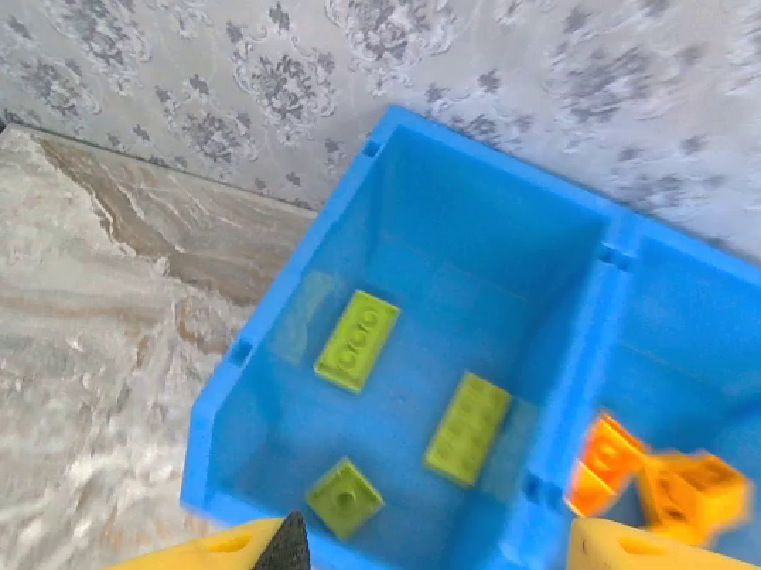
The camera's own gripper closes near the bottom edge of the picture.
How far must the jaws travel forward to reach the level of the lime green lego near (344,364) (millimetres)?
Approx. 247 millimeters

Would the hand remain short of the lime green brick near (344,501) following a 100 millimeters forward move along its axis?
Yes

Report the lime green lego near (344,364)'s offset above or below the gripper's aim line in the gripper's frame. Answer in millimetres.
96 millimeters down

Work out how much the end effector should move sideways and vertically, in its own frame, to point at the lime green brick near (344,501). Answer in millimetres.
49 millimeters left, 145 millimeters down

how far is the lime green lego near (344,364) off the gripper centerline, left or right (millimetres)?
56 millimeters left

